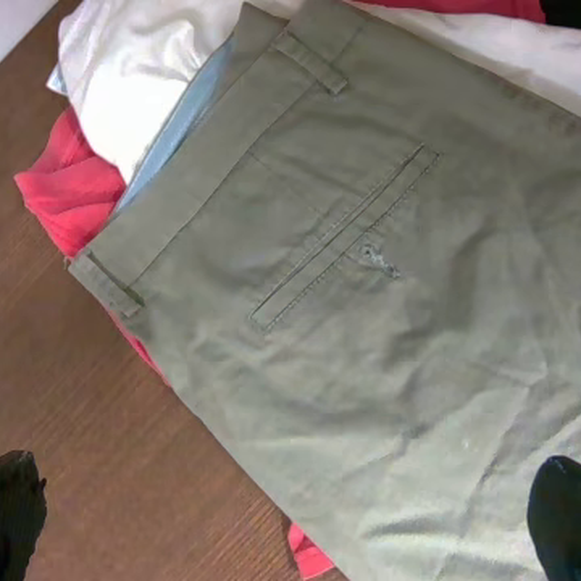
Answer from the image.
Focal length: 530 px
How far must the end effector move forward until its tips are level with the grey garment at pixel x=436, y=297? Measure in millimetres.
170 mm
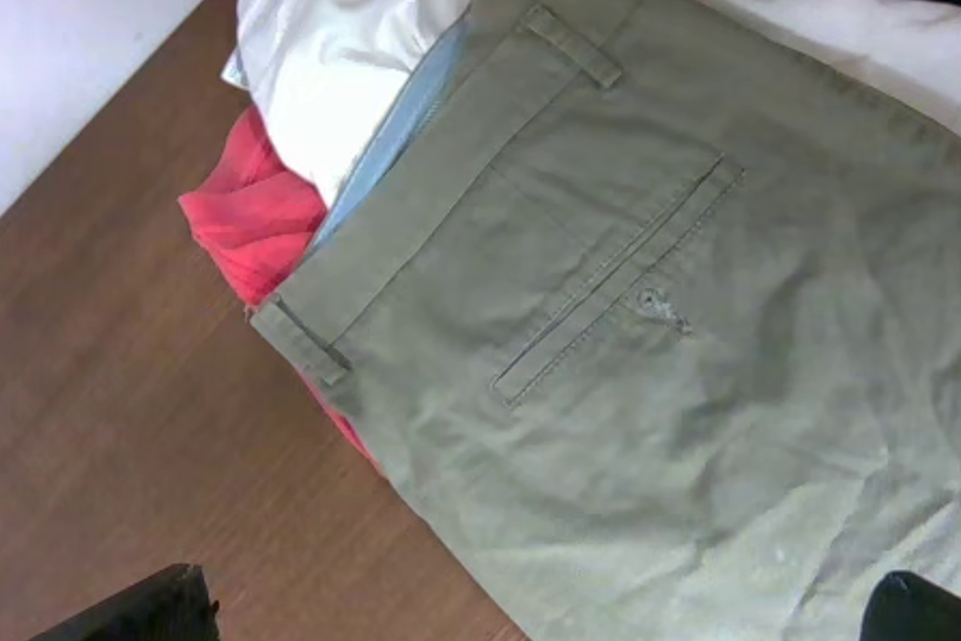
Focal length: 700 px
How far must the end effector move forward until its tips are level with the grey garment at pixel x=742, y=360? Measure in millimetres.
169 mm
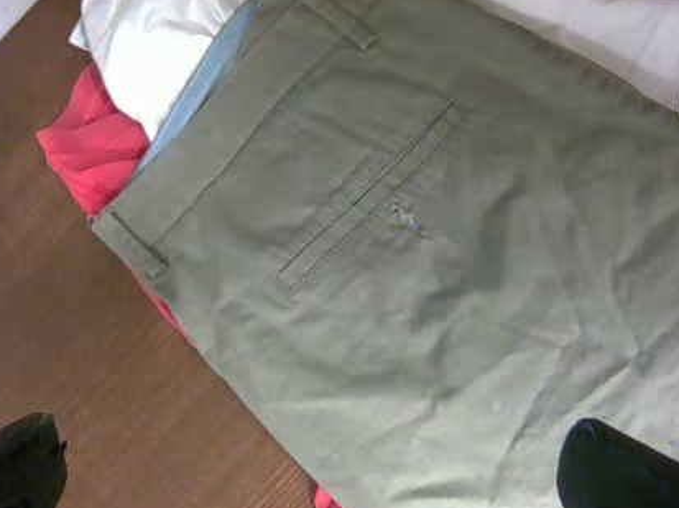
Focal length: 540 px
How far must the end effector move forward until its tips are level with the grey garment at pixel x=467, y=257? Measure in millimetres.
169 mm
